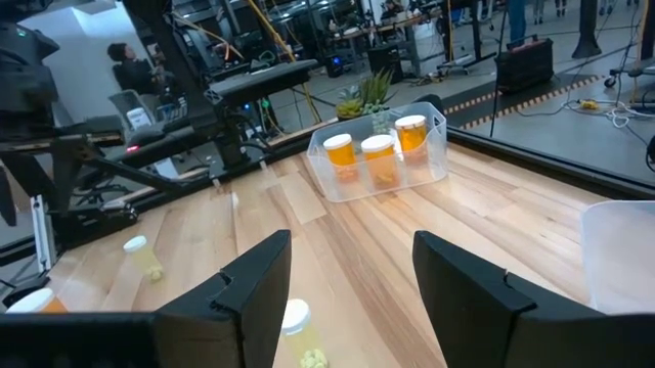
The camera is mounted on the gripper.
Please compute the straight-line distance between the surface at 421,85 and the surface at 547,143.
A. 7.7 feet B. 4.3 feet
A
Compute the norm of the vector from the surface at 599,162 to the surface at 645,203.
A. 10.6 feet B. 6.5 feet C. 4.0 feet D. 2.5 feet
B
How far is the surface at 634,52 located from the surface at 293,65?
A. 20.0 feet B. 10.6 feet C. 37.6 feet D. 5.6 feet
B
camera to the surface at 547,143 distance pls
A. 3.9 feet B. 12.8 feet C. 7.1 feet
C
